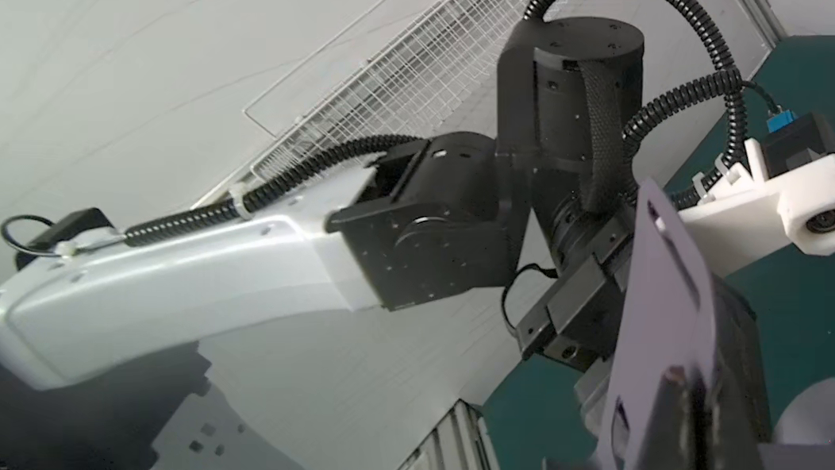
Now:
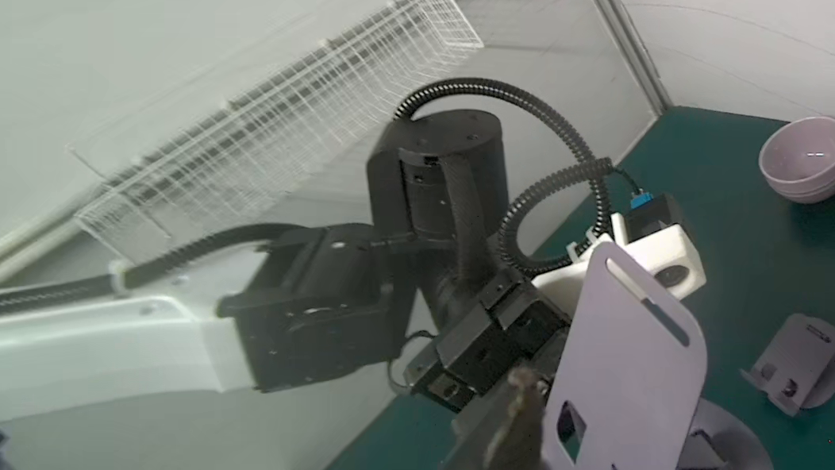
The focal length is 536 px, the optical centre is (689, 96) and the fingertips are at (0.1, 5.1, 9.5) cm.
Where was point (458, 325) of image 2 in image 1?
[571, 277]
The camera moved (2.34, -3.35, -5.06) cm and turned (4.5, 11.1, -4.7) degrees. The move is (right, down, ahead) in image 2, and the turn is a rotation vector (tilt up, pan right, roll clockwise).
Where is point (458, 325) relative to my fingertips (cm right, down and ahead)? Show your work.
Match in image 1: (571, 277)
Lens distortion: small, but non-square pixels can throw off triangulation
Depth: about 25.7 cm
Right of the camera: about -11.1 cm
Down from the camera: about 10.3 cm
From the fingertips = (right, down, depth) - fingertips = (-11.1, 10.3, 25.7) - (0.1, 5.1, 9.5) = (-11.2, 5.2, 16.2) cm
Is that point where the fingertips would close? no
